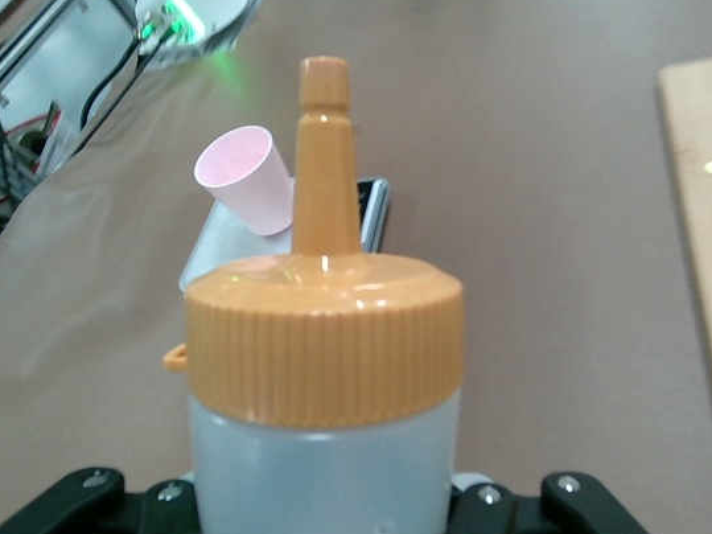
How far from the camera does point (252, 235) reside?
1.697ft

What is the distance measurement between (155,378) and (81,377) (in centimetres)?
10.0

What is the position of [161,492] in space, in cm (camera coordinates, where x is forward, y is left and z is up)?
(11.3, 4.2, -4.9)

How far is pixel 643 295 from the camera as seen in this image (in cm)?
37.2

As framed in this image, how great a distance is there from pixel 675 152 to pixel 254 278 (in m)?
0.447

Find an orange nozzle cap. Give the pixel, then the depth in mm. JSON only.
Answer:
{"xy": [325, 336], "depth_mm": 68}

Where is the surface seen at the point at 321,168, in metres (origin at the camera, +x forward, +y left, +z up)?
(0.084, 0.006, 0.016)

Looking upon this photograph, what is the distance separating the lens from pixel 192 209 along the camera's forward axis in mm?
645

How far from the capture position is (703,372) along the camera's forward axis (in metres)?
0.329

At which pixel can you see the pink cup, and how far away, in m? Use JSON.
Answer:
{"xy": [242, 179], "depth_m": 0.434}

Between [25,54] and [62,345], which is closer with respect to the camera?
[62,345]

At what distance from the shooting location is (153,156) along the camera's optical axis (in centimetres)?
75.1

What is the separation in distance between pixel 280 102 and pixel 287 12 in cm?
25.7

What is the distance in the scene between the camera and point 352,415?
7.0cm

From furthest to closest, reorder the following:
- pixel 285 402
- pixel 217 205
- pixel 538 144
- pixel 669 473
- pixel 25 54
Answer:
pixel 25 54 → pixel 217 205 → pixel 538 144 → pixel 669 473 → pixel 285 402

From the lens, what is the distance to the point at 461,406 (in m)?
0.380

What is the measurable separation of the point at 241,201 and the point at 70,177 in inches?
19.61

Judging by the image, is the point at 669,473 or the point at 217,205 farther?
the point at 217,205

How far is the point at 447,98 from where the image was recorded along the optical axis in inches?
23.02
